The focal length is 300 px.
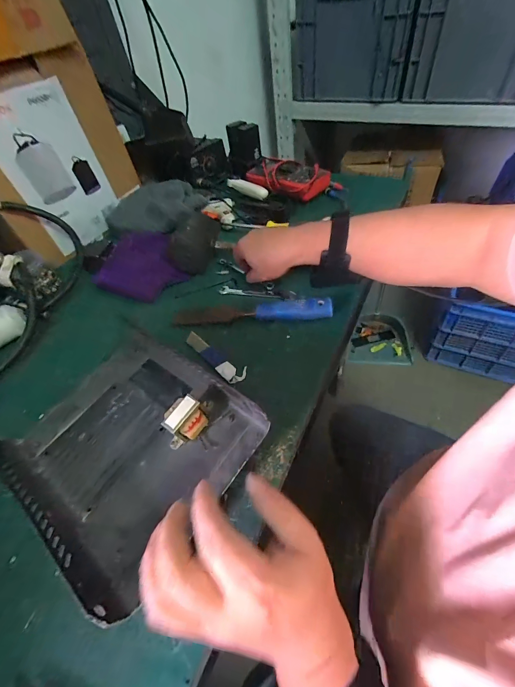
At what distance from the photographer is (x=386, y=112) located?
116.7 centimetres

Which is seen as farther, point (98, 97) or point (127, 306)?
point (98, 97)

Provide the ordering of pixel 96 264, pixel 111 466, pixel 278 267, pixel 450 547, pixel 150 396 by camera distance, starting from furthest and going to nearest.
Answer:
pixel 96 264
pixel 278 267
pixel 150 396
pixel 111 466
pixel 450 547

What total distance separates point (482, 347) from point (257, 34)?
1.434 meters

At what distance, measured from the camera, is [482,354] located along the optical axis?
3.651ft

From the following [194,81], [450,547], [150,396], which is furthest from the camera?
[194,81]

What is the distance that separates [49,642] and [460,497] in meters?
0.356

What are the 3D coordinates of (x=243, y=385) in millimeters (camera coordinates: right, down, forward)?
(-16, 50, 368)

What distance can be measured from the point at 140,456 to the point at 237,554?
0.561ft

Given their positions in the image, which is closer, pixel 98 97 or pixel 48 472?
pixel 48 472

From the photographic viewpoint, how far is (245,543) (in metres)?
0.180

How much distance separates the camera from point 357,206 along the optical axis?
680 mm

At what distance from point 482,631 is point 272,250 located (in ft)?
1.274

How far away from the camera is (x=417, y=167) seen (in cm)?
115.6

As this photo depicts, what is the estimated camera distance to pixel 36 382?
16.86 inches

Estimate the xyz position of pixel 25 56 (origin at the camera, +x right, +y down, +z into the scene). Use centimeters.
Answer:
(-33.5, -41.7, 45.4)

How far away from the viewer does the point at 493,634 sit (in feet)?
0.580

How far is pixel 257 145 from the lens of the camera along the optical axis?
0.708m

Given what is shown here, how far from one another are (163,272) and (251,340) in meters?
0.212

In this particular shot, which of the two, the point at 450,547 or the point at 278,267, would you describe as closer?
the point at 450,547

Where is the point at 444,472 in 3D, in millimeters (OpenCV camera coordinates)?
(181, 124, 283)

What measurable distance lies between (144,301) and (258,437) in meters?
0.312

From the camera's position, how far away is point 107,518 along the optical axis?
0.279 metres
